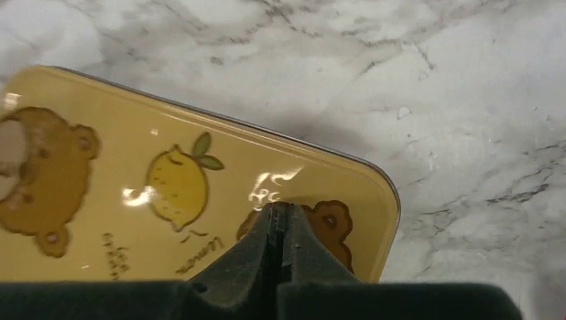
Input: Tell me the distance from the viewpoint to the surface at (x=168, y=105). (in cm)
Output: 16.7
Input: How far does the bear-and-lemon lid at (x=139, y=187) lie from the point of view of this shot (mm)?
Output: 170
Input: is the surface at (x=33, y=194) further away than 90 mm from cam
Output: yes
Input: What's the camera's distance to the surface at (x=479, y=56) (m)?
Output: 0.199
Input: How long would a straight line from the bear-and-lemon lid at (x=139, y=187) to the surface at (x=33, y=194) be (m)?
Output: 0.052
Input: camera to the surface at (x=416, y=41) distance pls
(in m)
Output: 0.205
